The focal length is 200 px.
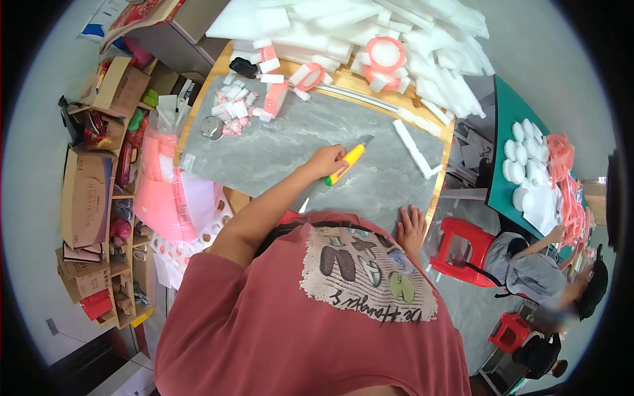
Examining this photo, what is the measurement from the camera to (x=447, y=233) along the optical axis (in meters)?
1.16

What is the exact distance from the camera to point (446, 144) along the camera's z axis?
0.52 m

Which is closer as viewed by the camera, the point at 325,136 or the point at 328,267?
the point at 328,267

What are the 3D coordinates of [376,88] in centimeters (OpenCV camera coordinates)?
(16.8, -29.4, 44.8)

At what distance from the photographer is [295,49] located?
0.47 meters

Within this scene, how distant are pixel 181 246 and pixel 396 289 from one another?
123.7 centimetres

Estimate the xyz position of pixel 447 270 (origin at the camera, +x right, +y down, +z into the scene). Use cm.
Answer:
(88.2, 45.1, 104.4)

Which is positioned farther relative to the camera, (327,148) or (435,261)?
(435,261)

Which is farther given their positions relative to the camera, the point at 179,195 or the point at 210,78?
the point at 179,195

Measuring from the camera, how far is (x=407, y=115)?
52.3 centimetres

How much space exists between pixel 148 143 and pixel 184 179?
302mm

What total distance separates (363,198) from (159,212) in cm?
108.6

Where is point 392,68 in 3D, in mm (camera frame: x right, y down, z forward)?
(216, -356, 423)

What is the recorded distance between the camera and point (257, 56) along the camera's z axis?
490 millimetres

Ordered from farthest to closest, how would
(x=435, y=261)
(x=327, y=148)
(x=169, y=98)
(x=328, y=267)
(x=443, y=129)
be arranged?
(x=435, y=261) > (x=169, y=98) > (x=443, y=129) > (x=327, y=148) > (x=328, y=267)

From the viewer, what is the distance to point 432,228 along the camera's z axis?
4.182 ft

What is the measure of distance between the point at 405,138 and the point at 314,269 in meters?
0.48

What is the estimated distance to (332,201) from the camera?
21.61 inches

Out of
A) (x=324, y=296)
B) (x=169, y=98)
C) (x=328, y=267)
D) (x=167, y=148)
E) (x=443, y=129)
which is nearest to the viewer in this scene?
(x=324, y=296)

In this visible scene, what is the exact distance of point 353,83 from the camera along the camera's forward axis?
0.54 m

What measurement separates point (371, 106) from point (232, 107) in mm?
410

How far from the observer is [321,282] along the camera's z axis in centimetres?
17.9

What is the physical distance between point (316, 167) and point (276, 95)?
0.720 feet
